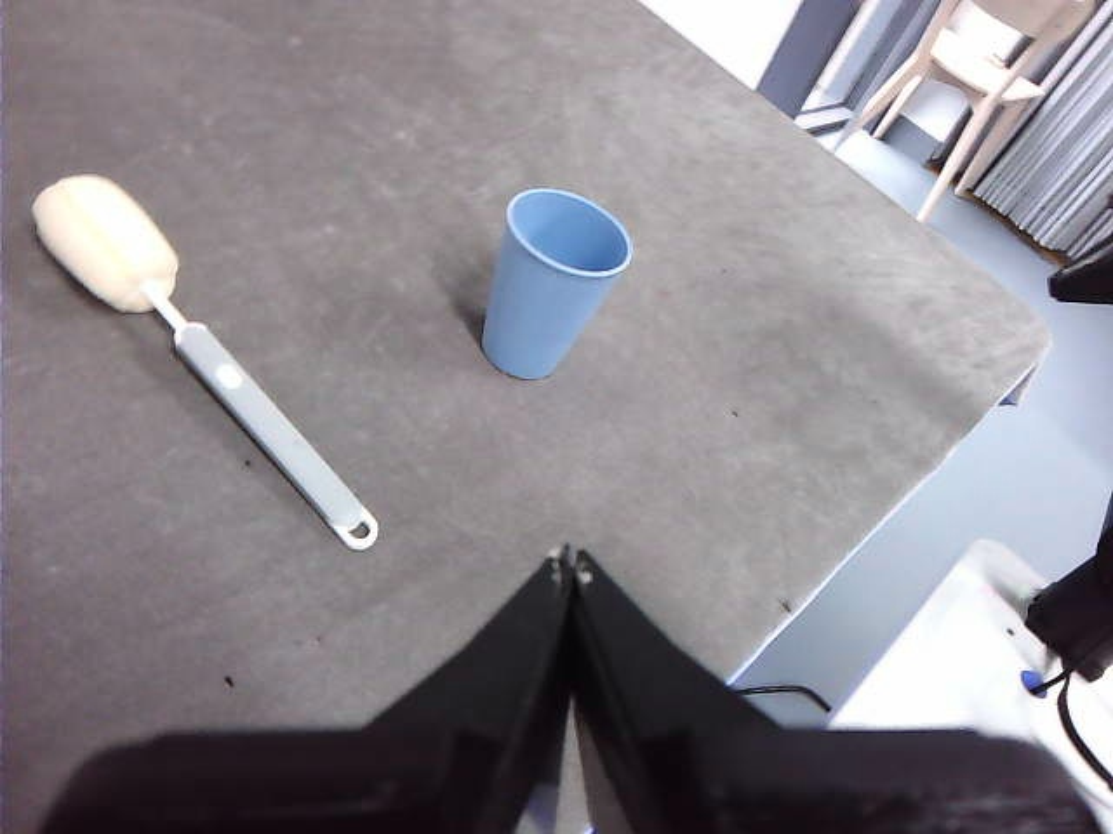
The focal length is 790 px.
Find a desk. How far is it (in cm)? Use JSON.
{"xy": [766, 400], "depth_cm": 62.8}
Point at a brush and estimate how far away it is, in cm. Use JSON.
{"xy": [209, 357], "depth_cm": 44.2}
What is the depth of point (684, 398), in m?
0.59
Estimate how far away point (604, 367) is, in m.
0.59
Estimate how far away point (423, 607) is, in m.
0.41
